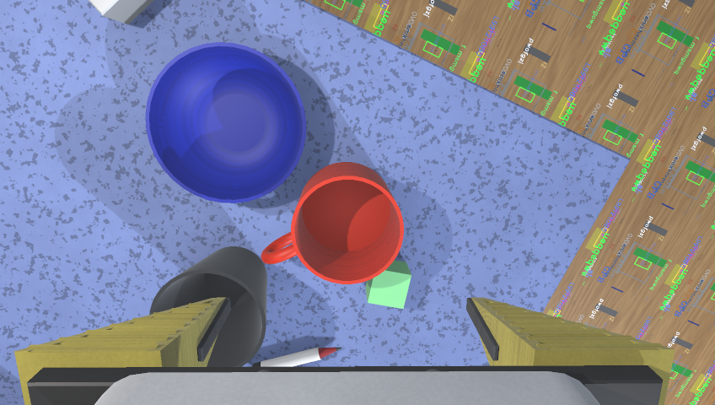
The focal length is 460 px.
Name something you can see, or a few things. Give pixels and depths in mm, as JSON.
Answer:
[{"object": "cube", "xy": [389, 286], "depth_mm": 422}, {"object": "cup", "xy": [244, 310], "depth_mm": 441}, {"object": "bowl", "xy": [225, 122], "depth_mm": 413}, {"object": "mug", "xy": [342, 226], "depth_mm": 439}, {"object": "marker", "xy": [297, 358], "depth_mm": 460}]

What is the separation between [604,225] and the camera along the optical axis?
1334mm

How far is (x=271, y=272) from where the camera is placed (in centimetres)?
45.0

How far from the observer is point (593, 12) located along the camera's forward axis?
119.9 cm

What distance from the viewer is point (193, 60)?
1.231 feet

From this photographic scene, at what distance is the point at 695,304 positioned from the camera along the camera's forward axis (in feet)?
4.60

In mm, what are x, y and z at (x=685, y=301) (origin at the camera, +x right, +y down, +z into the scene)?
(1004, 303, 1400)

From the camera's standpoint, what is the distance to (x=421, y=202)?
0.44 m

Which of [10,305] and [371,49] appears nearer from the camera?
[371,49]

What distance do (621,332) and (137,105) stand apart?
1509 mm

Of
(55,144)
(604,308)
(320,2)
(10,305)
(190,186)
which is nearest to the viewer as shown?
(190,186)

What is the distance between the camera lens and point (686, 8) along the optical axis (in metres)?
1.21

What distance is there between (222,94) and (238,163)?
6.3 cm

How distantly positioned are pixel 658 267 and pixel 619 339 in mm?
1529

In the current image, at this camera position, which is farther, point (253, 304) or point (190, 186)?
point (253, 304)

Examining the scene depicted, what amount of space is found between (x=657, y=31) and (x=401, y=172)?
116.8 cm

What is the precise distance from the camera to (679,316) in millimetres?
1411

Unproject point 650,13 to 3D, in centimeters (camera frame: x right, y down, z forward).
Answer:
(77.2, -49.7, 120.6)
